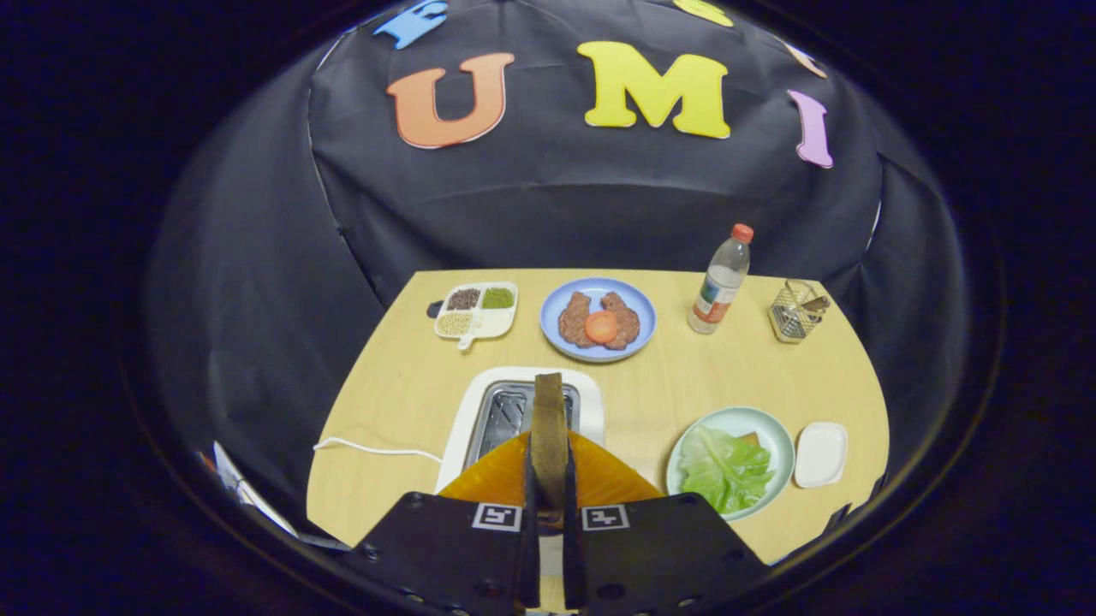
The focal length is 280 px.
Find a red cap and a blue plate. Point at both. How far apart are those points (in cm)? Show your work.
Red cap: at (743, 233), depth ≈ 31.3 cm
Blue plate: at (595, 287), depth ≈ 54.4 cm
Offset in the image plane ≈ 20.5 cm
Depth offset = 54.4 - 31.3 = 23.1 cm
Total distance = √(offset in the image plane² + depth offset²) = √(20.5² + 23.1²) = 30.9 cm
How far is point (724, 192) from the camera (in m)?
0.553
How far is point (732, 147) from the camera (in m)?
0.454
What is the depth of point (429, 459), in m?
0.299
